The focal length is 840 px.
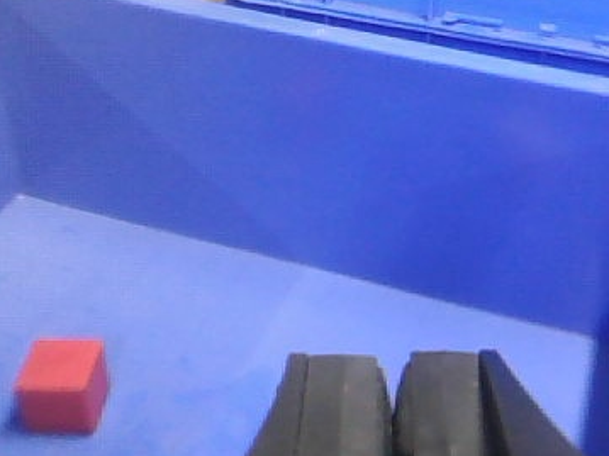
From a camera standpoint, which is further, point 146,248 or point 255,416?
point 146,248

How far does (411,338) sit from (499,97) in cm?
15.8

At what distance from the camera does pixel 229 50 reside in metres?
0.49

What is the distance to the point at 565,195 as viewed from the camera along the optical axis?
45.7 centimetres

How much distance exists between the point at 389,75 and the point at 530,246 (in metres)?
0.13

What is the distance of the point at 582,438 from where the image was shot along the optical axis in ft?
1.47

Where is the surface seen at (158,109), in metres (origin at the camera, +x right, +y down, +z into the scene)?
(-0.090, -0.074, 0.537)

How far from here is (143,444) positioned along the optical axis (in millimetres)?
454

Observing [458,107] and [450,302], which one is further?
[450,302]

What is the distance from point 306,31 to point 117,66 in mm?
130

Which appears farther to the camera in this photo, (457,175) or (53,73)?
(53,73)

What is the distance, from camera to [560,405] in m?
0.47

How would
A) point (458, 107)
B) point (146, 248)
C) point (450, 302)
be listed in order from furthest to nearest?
point (146, 248) → point (450, 302) → point (458, 107)

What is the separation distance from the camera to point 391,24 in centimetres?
50.0

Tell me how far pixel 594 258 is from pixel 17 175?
15.57 inches

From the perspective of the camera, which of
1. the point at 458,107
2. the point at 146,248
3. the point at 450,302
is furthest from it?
the point at 146,248

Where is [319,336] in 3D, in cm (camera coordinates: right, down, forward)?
(1.0, 6.6, 51.2)

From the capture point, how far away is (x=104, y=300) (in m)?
0.54

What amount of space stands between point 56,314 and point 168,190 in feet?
0.34

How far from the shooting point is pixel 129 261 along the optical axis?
1.871 ft

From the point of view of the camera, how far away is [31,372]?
44.6 cm

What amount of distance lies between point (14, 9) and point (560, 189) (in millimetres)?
348

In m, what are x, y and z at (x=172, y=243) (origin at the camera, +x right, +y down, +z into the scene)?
(-0.088, 0.010, 0.583)
